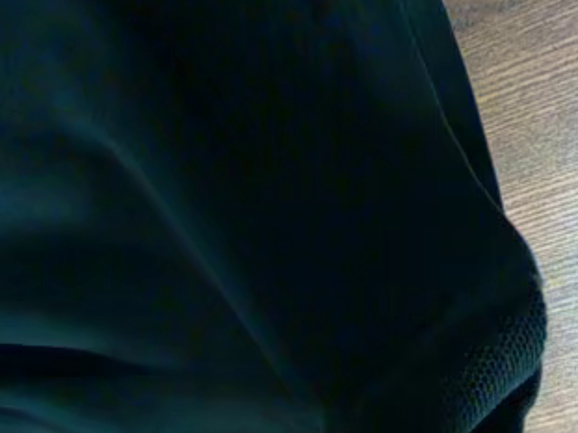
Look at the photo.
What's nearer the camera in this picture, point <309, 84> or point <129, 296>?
Point <309, 84>
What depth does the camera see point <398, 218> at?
25 cm
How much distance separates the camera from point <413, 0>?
23 cm
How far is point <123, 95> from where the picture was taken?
26 cm
